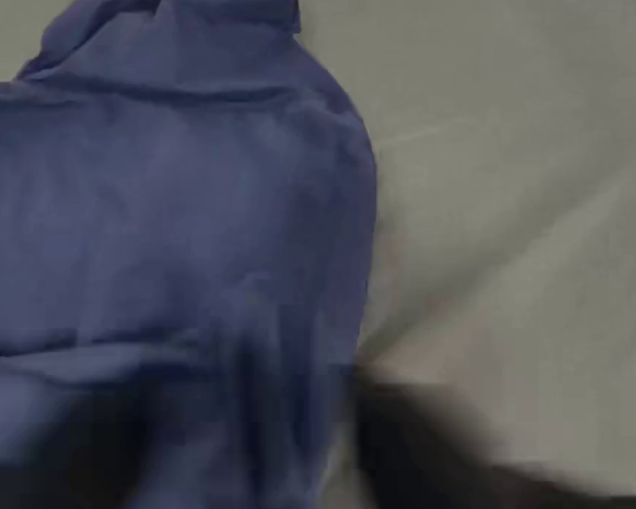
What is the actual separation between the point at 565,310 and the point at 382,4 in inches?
9.42

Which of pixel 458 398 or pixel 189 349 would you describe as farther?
pixel 189 349

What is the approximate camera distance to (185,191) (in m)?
0.21

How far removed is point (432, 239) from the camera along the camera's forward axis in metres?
0.19

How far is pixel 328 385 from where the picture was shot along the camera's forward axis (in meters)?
0.18

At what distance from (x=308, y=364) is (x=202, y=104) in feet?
0.52

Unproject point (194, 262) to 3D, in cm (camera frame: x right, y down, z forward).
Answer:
(-6.0, 0.5, 20.0)

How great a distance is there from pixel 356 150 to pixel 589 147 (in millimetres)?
142

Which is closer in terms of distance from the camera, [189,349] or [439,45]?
[189,349]

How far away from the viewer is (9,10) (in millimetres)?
285

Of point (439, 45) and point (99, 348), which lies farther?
point (439, 45)

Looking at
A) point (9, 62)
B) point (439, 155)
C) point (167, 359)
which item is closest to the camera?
point (167, 359)

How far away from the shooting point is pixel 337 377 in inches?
7.12

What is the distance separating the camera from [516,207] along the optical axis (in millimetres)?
195

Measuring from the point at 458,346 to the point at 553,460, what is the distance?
67 mm

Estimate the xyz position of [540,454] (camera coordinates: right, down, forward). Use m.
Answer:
(0.093, 0.084, 0.149)

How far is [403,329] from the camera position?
0.558ft

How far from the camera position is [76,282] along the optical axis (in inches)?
7.79

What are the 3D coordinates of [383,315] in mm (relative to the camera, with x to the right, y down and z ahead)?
(27, 26, 173)

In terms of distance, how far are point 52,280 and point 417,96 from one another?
231 millimetres

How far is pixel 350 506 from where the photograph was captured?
161 mm

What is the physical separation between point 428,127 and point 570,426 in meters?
0.16

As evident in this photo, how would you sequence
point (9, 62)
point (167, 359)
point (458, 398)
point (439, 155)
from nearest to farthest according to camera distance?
point (458, 398)
point (167, 359)
point (439, 155)
point (9, 62)
